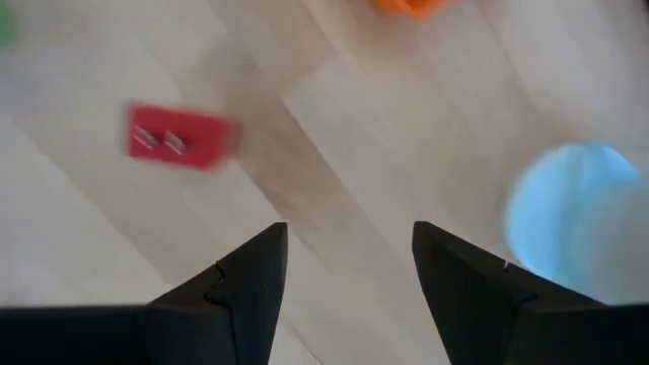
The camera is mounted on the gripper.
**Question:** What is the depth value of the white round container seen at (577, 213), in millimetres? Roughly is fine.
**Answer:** 223

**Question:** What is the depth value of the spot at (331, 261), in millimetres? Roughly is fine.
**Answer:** 239

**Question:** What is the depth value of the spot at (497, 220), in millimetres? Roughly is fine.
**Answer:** 246

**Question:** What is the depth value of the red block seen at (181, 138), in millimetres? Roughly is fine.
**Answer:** 159

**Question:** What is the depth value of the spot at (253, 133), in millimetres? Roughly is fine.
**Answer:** 217

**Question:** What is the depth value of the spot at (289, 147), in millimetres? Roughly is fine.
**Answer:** 221

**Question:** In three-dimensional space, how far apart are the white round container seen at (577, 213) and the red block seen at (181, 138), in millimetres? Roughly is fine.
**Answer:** 255

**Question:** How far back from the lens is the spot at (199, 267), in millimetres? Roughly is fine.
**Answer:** 231

